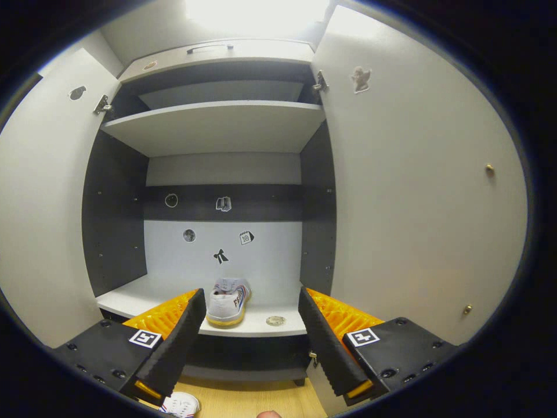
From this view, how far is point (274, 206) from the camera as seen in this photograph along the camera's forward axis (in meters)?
0.52

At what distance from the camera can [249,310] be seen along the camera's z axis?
0.31 metres

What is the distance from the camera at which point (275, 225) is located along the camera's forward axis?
51.5 centimetres

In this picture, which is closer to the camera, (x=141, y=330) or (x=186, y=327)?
(x=141, y=330)

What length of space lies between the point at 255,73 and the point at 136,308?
637mm

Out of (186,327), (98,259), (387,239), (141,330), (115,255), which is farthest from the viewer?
(115,255)

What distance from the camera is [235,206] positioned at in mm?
496

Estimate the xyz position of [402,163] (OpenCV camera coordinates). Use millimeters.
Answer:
(118, -48, 139)

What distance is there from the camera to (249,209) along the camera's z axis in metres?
0.50

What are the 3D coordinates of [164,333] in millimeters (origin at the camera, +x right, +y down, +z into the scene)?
(-57, 76, 62)

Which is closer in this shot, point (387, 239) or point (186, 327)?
point (186, 327)

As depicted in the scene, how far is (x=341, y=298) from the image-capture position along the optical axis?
0.777 feet

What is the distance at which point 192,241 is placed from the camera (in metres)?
0.47

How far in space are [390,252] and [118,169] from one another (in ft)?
1.77

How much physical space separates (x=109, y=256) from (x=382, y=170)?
20.56 inches

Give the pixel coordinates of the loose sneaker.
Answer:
(181,405)

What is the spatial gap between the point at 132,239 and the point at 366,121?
57.6cm

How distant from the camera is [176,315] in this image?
85 millimetres
